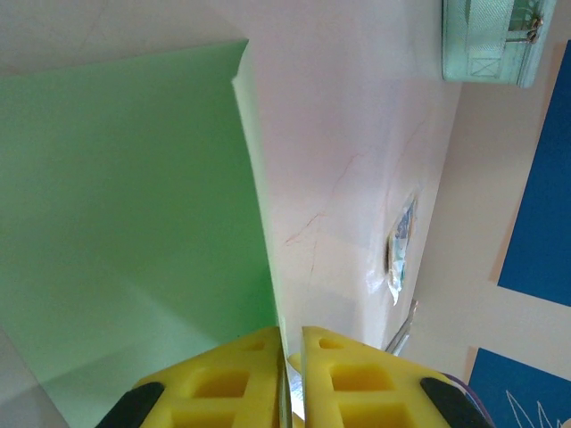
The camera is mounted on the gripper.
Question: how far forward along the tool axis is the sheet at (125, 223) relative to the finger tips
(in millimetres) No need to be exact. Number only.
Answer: 18

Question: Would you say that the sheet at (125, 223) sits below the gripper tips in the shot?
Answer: no

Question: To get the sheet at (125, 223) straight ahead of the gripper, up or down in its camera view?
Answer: up

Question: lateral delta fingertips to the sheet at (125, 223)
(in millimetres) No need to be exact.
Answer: left 47

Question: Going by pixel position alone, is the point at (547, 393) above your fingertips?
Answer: no

